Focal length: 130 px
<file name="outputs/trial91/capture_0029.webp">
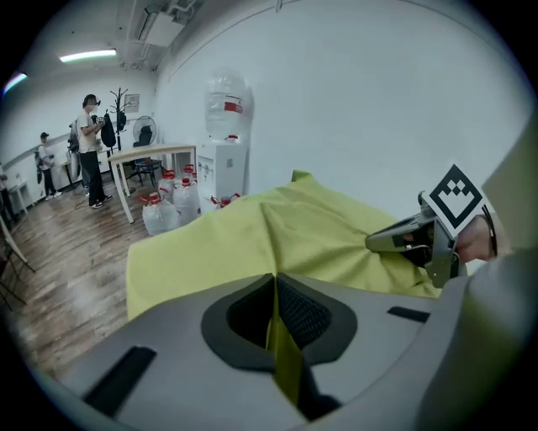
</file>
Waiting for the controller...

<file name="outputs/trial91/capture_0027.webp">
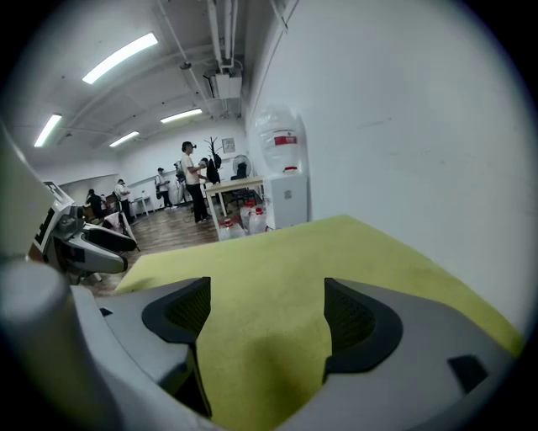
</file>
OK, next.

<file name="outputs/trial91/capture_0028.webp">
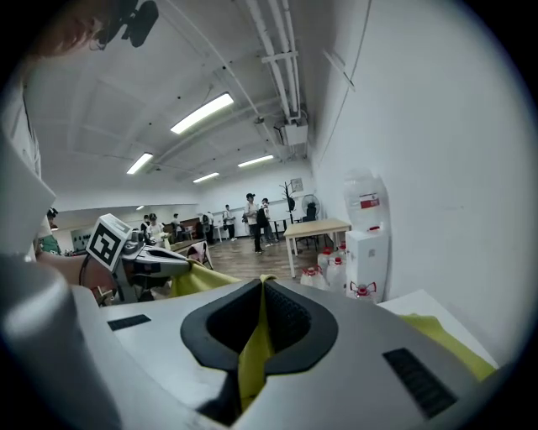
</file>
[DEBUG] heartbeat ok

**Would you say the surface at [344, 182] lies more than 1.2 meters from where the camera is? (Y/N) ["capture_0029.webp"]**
N.

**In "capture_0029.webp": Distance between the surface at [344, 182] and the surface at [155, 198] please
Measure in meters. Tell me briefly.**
Around 1.189 meters, point to point.

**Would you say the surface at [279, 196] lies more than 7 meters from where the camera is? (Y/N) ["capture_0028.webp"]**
N.

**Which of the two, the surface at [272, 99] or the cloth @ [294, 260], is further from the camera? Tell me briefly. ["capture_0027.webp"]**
The surface at [272, 99] is further away.

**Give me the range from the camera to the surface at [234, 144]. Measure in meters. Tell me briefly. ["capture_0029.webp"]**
Roughly 0.808 meters from the viewpoint.

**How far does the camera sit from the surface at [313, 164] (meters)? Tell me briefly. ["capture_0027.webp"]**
Estimated at 0.784 meters.

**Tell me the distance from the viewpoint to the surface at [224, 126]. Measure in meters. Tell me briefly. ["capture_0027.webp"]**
Looks like 3.869 meters.

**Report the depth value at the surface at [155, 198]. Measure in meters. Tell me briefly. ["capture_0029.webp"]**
I'd say 0.686 meters.

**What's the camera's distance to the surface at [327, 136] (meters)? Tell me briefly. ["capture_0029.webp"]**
0.588 meters or so.

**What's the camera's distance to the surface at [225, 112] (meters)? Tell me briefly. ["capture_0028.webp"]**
2.323 meters.

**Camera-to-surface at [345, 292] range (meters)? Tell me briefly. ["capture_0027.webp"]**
Estimated at 0.078 meters.

